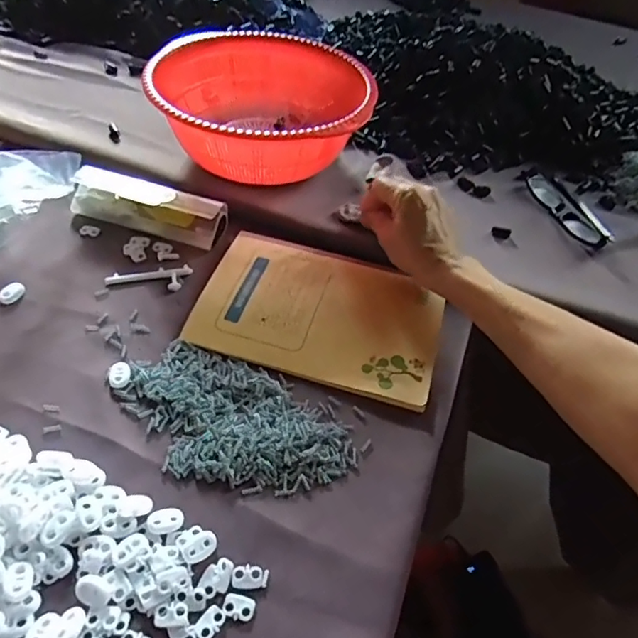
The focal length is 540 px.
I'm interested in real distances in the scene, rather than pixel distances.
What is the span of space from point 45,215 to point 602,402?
52.7 cm

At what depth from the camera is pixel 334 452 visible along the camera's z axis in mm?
394

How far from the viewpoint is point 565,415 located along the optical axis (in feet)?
1.215

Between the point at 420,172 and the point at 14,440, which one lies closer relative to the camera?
the point at 14,440

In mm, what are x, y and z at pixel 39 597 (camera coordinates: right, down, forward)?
(-162, 161, 313)

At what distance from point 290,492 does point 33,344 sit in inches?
9.60

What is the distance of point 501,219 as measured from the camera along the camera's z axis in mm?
583

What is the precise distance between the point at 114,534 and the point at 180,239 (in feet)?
0.954

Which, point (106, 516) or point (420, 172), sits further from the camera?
point (420, 172)

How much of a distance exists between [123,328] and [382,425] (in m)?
0.230

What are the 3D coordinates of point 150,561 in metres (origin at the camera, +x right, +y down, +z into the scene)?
(-0.102, 0.147, 0.328)

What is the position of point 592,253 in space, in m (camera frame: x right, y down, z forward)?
(0.281, -0.068, 0.558)

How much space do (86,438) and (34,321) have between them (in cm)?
13.1

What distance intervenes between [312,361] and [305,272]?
0.100 meters

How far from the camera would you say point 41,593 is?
315mm

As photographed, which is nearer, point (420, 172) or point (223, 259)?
point (223, 259)

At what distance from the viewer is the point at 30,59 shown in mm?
749

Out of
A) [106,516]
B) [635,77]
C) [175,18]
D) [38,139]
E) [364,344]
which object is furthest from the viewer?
[635,77]

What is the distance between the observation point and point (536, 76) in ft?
2.303

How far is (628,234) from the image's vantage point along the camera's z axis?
0.576m

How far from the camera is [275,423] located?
1.311 ft

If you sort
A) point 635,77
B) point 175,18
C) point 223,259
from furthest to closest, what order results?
point 635,77 > point 175,18 > point 223,259

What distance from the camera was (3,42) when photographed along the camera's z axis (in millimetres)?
775
